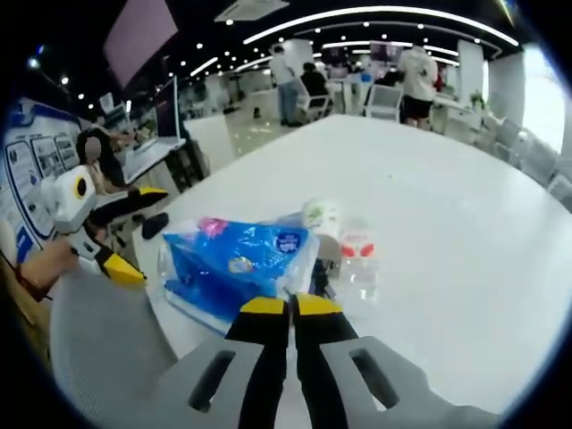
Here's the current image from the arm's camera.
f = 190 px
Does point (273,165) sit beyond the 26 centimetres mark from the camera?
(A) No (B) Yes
B
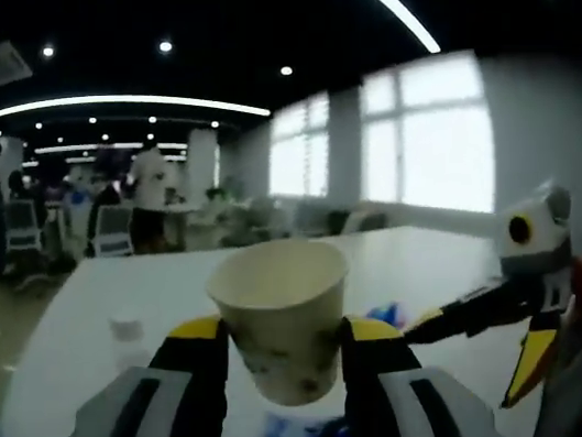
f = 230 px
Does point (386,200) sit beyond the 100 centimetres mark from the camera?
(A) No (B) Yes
B
